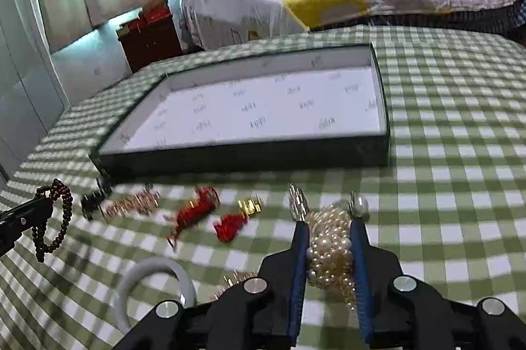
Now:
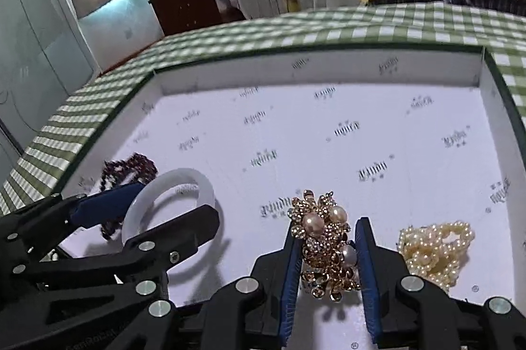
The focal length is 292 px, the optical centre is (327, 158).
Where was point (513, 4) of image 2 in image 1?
[432, 22]
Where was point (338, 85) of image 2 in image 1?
[288, 74]
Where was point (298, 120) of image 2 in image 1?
[265, 91]
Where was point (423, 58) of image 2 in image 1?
[335, 54]
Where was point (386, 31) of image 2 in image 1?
[318, 44]
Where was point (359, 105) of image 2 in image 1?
[300, 81]
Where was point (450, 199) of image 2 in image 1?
[346, 109]
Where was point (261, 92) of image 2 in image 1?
[242, 82]
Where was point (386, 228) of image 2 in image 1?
[313, 122]
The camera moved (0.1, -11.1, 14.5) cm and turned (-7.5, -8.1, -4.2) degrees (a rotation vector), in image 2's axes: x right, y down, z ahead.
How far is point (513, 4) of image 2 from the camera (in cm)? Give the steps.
Match in image 1: (432, 22)
Lens distortion: too large to triangulate
Depth: about 54.6 cm
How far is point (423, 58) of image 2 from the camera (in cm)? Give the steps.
Match in image 1: (335, 54)
Lens distortion: too large to triangulate
Depth: about 20.8 cm
